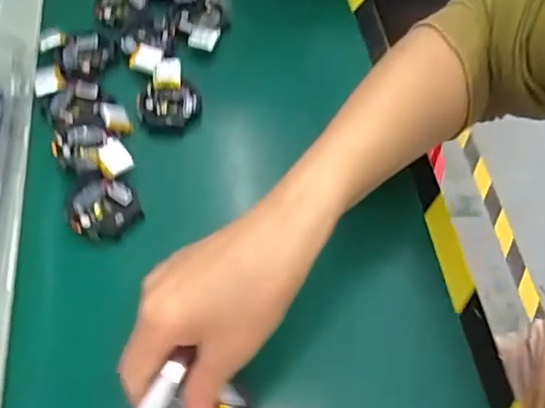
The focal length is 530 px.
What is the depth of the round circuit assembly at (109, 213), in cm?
37.7
